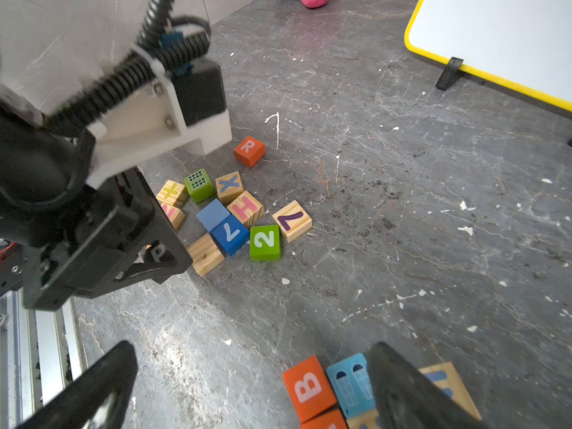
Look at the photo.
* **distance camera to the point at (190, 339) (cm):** 21
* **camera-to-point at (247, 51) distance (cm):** 45
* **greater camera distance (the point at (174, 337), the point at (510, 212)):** point at (510, 212)
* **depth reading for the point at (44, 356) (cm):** 21
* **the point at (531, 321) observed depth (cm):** 20
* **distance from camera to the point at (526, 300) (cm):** 21
